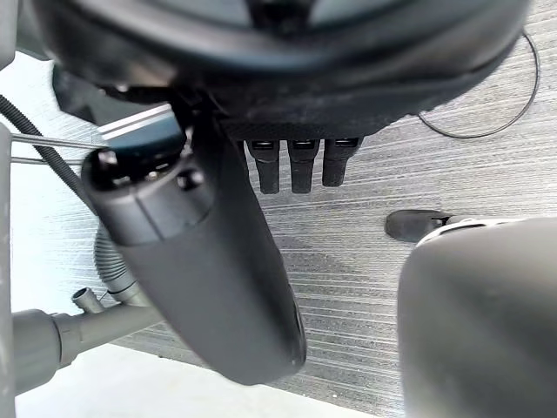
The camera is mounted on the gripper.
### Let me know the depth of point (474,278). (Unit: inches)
3.0 in.

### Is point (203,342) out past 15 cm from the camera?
No.

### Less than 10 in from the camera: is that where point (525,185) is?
No.

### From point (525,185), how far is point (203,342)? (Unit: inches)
25.9 in.

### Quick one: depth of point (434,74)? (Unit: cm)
4.9 cm.

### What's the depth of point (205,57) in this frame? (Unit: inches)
1.6 in.

